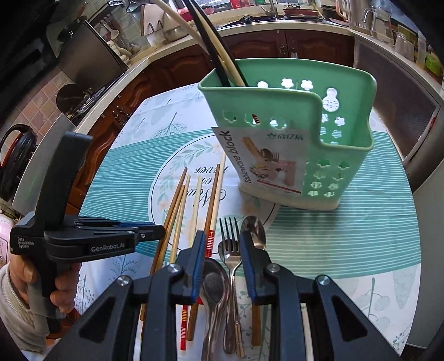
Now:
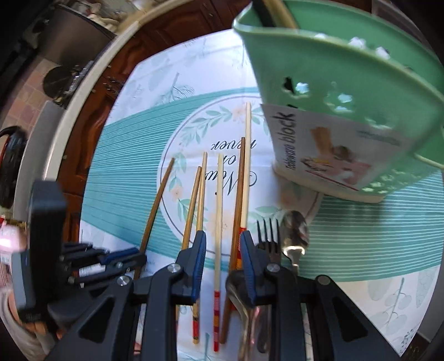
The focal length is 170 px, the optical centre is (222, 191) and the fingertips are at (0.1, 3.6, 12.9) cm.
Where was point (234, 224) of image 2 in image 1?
[205, 229]
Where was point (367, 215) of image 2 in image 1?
[323, 221]
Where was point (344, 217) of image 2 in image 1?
[299, 223]
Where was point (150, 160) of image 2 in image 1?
[145, 179]
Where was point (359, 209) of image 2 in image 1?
[314, 216]
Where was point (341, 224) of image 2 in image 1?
[296, 228]
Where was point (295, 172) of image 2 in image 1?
[252, 184]
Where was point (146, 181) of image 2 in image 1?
[139, 195]
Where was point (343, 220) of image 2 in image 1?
[298, 225]
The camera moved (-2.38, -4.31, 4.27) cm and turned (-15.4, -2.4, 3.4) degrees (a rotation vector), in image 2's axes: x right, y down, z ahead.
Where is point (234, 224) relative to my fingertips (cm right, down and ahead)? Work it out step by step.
In image 1: (205, 229)
Lens distortion: small
Corrected for the turn = (205, 229) rotated by (15.4, 2.4, -3.4) degrees = (213, 183)
Disparity in y = 183 − 224 = -41 px
Pixels from centre = 183 − 191 = -8 px
Depth = (focal length × move down − pixels from centre × move ahead) ÷ disparity = (170 × (-4.31) − (-8) × 4.27) ÷ (-41) = (-732.7 − (-34.16)) ÷ (-41) = -698.54 ÷ (-41) = 17.0 cm
Right of the camera = (x − centre x) × depth ÷ focal length = (234 − 222) × 17.0 ÷ 170 = 1.2 cm
Down from the camera = (y − centre y) × depth ÷ focal length = (224 − 191) × 17.0 ÷ 170 = 3.3 cm
Offset = (right, down, depth) − fingertips = (1.2, 3.3, 17.0) − (0.1, 3.6, 12.9) = (1.1, -0.3, 4.1) cm
Is that point where the fingertips would close? no
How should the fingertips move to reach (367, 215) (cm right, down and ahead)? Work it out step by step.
In image 1: (323, 221)
Lens distortion: too large to triangulate
Depth ≈ 12.3 cm
Right of the camera ≈ 14.6 cm
Down from the camera ≈ 2.4 cm
Offset = (right, down, depth) − fingertips = (14.6, 2.4, 12.3) − (0.1, 3.6, 12.9) = (14.5, -1.2, -0.6) cm
Is that point where the fingertips would close? no
